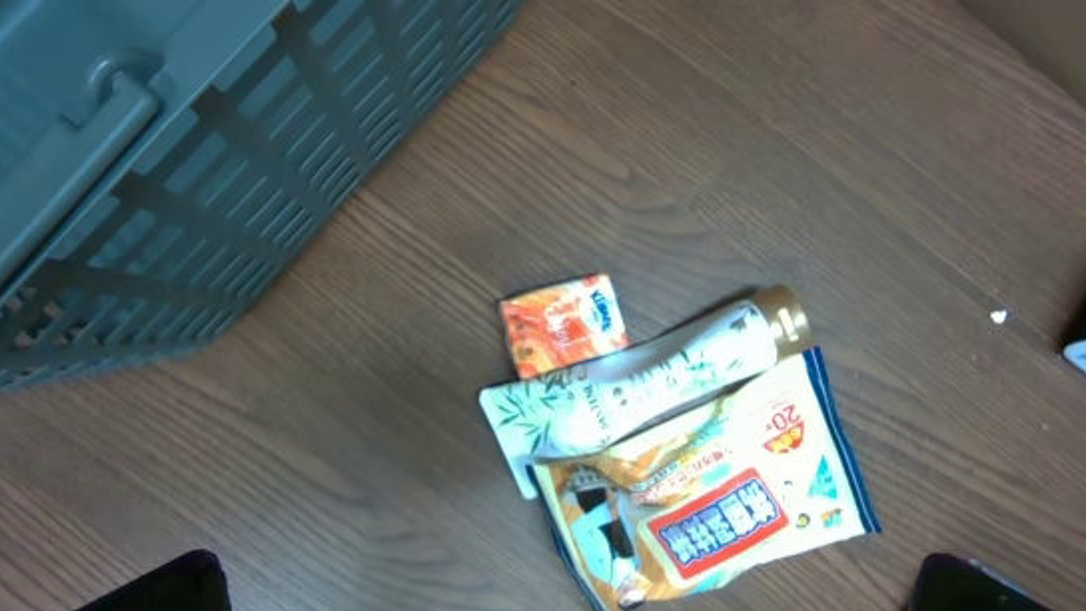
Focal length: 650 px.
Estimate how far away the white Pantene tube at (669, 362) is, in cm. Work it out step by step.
Real size ≈ 21.2 cm
Endpoints: (501, 447), (796, 300)
Size in pixels = √((796 - 501)² + (447 - 300)²) = 330 px
Distance = focal length · real size / size in pixels = 650 · 21.2 / 330 = 41.8 cm
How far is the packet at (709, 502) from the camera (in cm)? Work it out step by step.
Real size ≈ 20.1 cm
Endpoints: (567, 563), (847, 445)
Size in pixels = √((847 - 567)² + (563 - 445)²) = 304 px
Distance = focal length · real size / size in pixels = 650 · 20.1 / 304 = 43.0 cm
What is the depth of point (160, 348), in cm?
34.1
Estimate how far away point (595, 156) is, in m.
0.450
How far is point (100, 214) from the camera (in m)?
0.204
